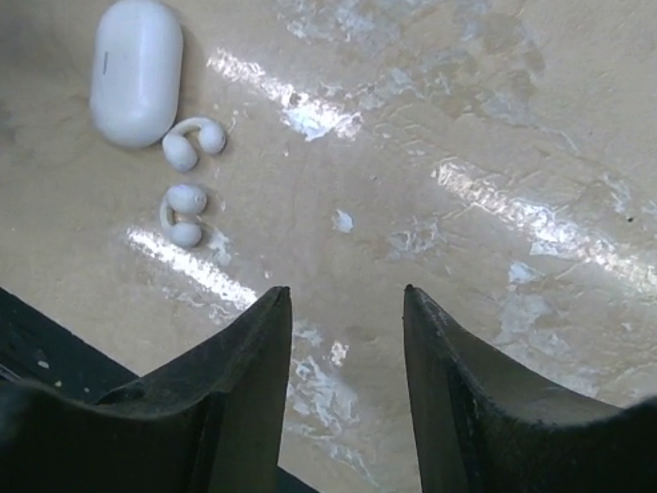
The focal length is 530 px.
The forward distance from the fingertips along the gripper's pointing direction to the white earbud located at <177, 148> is 9.4 centimeters.
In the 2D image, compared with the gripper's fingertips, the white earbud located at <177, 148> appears higher.
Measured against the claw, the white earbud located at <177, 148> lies left.
